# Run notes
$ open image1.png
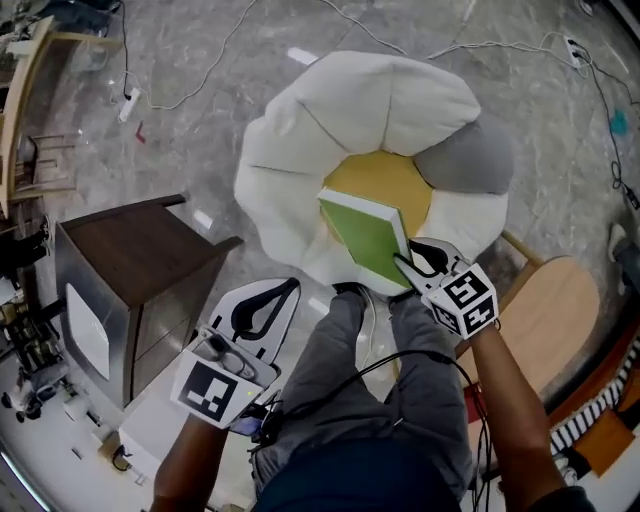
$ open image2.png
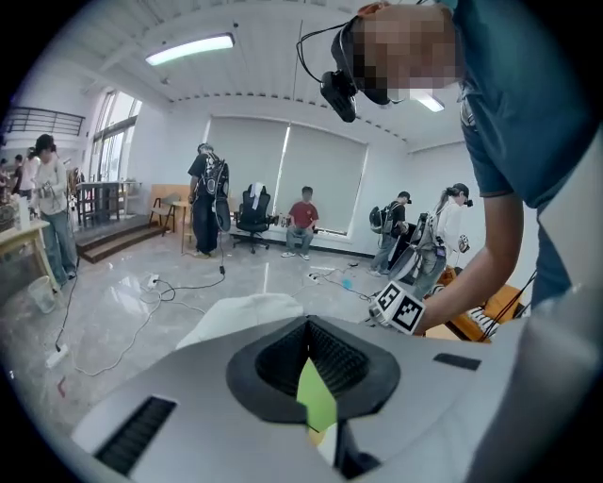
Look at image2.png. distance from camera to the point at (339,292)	1.68 metres
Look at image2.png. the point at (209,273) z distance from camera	1.47 metres
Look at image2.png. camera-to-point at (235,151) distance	2.31 metres
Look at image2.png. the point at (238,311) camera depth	0.46 metres
